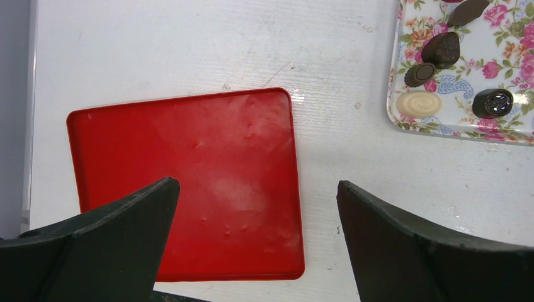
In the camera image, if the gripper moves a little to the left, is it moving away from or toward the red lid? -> toward
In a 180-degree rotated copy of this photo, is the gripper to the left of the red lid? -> yes
